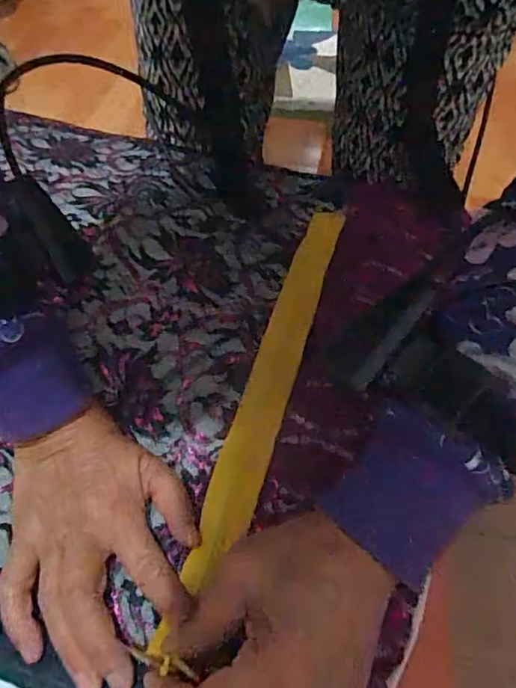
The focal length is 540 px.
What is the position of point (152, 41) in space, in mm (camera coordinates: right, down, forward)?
(-97, -277, 494)

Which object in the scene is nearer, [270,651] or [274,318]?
[270,651]

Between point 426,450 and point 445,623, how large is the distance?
0.279 ft

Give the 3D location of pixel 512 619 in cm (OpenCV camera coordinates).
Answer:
(12.4, 13.4, 26.3)

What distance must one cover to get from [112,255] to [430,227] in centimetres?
27.8

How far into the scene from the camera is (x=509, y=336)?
243 millimetres

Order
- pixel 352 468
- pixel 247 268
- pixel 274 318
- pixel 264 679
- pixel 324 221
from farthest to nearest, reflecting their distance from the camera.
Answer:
pixel 324 221 → pixel 247 268 → pixel 274 318 → pixel 352 468 → pixel 264 679

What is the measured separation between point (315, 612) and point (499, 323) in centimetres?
15.2

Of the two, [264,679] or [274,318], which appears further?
[274,318]

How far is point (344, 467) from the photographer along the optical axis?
1.026ft

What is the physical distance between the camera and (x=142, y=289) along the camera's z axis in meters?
0.402

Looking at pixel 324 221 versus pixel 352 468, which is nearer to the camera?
pixel 352 468

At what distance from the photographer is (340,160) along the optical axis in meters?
0.551

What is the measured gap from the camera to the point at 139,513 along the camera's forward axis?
0.990 feet

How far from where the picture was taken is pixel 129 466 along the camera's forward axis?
31.3cm

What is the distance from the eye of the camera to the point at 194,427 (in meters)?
0.337

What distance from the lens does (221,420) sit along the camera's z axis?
0.338 m

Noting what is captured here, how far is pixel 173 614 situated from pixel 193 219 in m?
0.307

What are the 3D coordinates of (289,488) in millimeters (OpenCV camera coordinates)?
(18, 83, 310)

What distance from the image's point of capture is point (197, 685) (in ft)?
0.736

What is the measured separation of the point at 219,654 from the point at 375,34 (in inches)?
18.86

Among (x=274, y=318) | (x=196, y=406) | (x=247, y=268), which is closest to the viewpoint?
(x=196, y=406)

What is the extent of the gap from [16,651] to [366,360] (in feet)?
0.834
